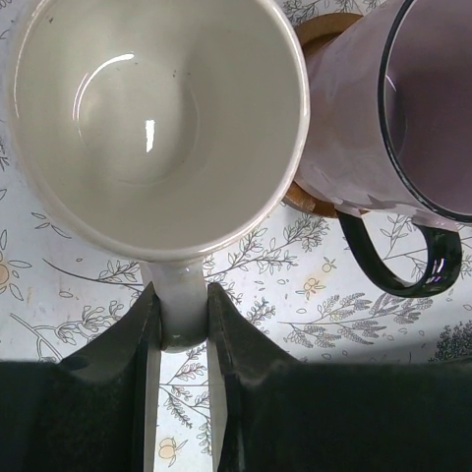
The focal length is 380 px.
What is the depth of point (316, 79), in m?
0.160
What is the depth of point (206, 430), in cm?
22.9
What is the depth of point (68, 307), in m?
0.199
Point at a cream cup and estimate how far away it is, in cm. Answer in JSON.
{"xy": [157, 119], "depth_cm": 14.4}
